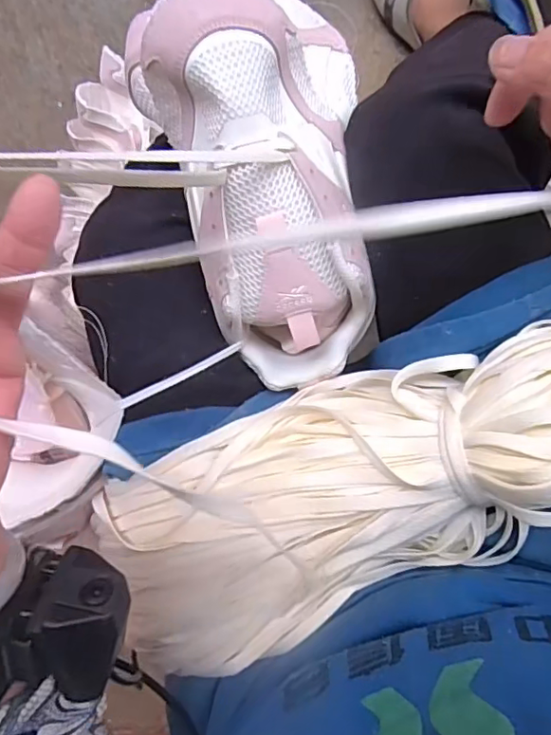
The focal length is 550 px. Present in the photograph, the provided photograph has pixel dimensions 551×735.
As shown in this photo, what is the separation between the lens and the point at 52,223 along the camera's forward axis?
0.169 metres

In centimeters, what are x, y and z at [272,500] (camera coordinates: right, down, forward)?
(-0.2, 7.8, 32.5)

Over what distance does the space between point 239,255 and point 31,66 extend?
63.6 centimetres

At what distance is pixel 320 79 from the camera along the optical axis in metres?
0.363

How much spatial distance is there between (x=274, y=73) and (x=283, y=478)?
0.751 ft

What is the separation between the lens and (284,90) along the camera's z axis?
0.313m

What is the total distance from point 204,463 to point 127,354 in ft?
0.283

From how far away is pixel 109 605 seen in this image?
0.653ft

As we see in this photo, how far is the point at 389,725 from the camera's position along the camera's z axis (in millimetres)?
242

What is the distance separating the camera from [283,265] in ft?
1.041

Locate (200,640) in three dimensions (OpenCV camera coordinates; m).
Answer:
(-0.047, 0.171, 0.348)

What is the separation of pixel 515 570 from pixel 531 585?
0.046 ft

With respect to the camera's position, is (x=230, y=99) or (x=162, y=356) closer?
(x=230, y=99)

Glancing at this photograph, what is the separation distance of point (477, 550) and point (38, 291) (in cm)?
36.6

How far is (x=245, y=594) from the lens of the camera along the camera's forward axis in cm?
33.1

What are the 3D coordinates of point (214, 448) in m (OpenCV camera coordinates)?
(-0.037, 0.049, 0.336)

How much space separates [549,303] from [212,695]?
12.78 inches

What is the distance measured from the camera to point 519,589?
0.957 ft

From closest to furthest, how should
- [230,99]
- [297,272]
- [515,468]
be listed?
1. [515,468]
2. [230,99]
3. [297,272]

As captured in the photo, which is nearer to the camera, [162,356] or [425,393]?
[425,393]

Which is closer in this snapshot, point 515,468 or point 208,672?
point 515,468

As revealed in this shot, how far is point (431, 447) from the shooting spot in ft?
0.948

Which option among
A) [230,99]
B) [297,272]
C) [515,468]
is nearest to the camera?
[515,468]
